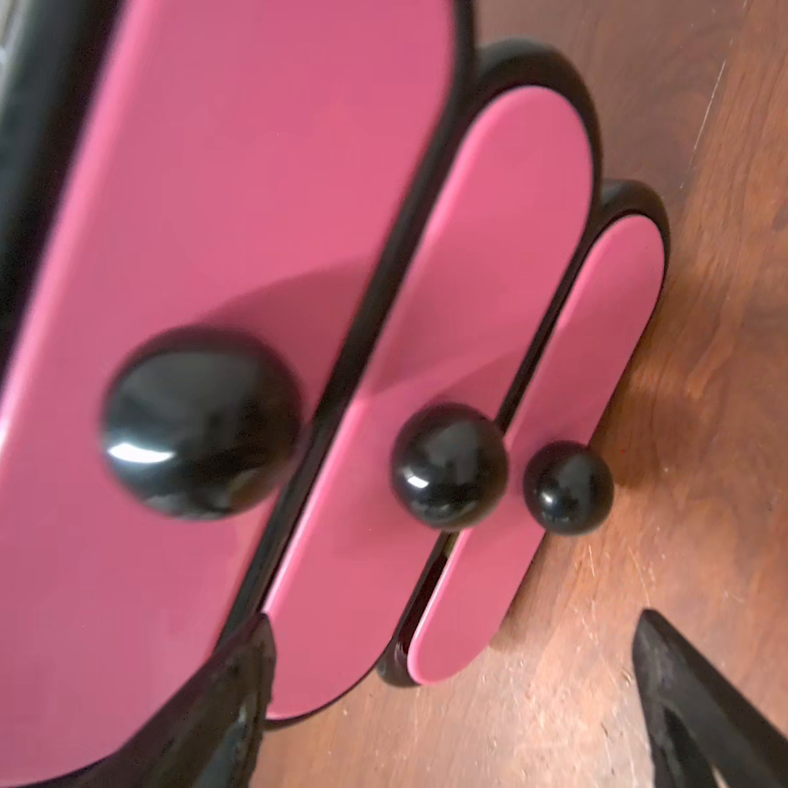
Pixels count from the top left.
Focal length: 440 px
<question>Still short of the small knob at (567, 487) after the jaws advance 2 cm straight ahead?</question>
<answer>Yes</answer>
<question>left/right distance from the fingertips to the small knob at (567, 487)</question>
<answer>3.5 cm to the right</answer>
